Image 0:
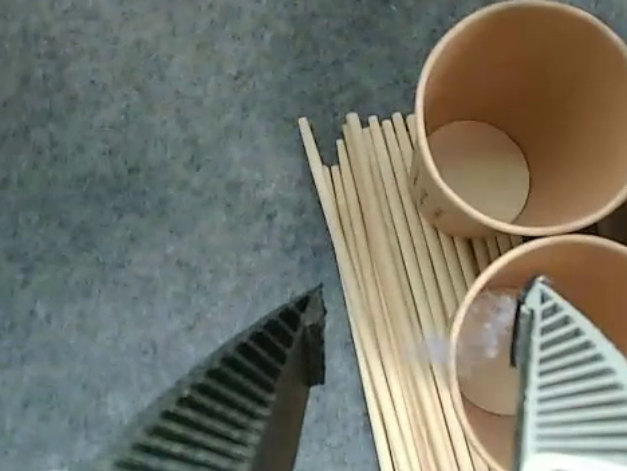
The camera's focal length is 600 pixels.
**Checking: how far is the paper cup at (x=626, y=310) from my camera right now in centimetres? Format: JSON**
{"value_cm": 20.1}

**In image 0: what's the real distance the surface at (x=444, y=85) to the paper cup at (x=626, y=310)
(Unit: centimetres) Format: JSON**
{"value_cm": 10.4}

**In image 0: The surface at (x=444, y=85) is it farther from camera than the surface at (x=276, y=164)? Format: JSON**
{"value": false}

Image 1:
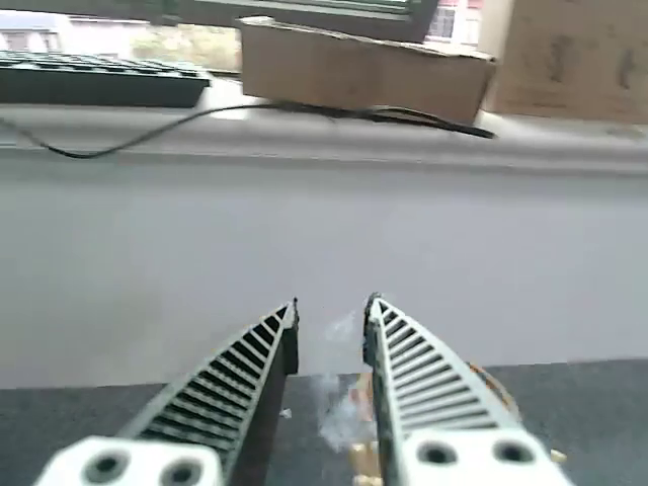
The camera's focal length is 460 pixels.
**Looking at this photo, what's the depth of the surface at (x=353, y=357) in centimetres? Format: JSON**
{"value_cm": 47.0}

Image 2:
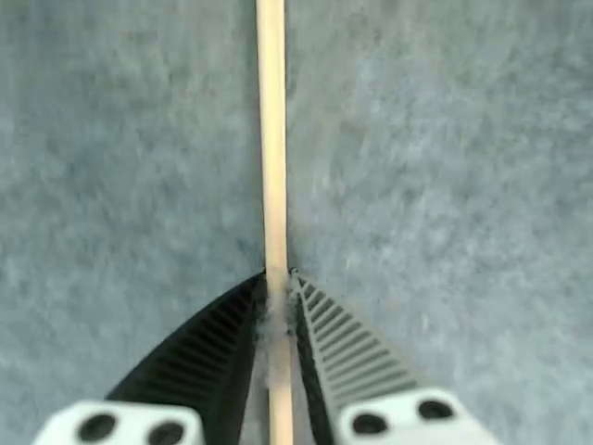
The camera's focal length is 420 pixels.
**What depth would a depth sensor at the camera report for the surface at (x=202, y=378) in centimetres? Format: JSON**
{"value_cm": 9.1}

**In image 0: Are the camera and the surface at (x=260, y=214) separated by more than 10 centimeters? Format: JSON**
{"value": true}

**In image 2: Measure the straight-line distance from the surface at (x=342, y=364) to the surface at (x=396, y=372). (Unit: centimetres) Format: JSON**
{"value_cm": 1.2}

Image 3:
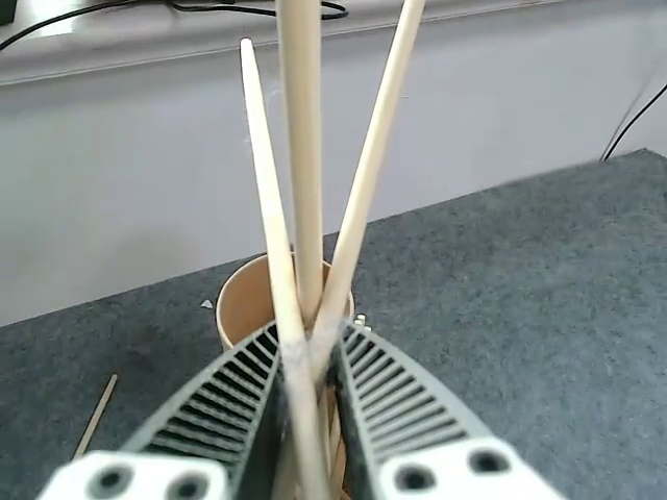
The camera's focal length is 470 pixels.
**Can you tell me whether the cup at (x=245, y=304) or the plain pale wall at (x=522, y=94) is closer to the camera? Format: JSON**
{"value": "cup"}

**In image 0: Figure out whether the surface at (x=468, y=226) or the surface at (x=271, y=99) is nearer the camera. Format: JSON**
{"value": "surface at (x=468, y=226)"}

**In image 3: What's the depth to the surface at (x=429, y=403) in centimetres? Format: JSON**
{"value_cm": 9.2}

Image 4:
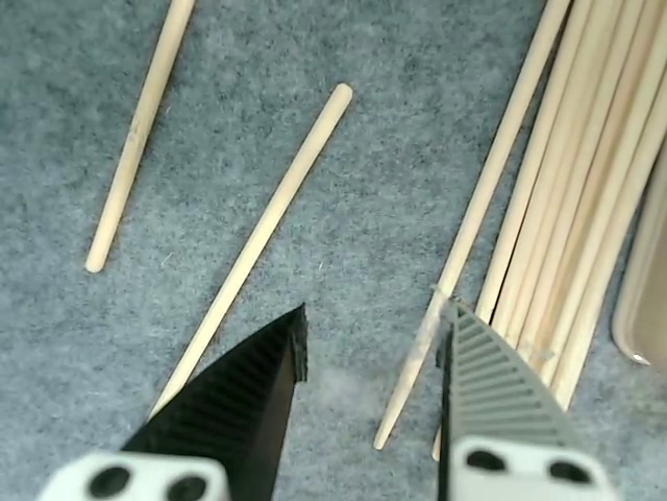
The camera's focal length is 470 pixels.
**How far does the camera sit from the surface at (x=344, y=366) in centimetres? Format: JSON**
{"value_cm": 18.0}

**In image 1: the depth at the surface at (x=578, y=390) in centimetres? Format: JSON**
{"value_cm": 49.0}

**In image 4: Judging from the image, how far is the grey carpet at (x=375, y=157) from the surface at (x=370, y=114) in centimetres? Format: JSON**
{"value_cm": 1.3}

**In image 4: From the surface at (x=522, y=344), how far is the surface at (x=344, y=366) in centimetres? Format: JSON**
{"value_cm": 6.6}

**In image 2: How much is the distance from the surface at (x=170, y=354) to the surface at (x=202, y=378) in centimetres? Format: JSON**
{"value_cm": 1.0}

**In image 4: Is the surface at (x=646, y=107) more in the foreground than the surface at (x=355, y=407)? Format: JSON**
{"value": true}

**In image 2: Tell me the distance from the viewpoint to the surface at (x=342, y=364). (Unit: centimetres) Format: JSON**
{"value_cm": 9.3}

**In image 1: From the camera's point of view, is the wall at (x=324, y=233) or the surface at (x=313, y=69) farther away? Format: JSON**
{"value": "wall at (x=324, y=233)"}

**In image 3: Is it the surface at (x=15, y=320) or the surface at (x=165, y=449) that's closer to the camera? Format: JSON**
{"value": "surface at (x=165, y=449)"}

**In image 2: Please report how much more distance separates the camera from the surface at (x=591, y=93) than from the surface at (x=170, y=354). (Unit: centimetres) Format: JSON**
{"value_cm": 2.9}

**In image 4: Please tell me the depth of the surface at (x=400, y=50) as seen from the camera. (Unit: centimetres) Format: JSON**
{"value_cm": 14.1}

